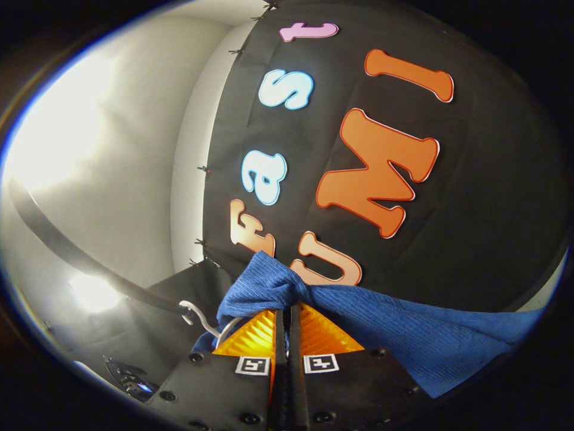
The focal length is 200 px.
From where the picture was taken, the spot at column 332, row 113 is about 55.0 cm away.
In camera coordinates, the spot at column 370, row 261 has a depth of 63.2 cm.
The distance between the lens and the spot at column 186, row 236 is 129.7 cm.
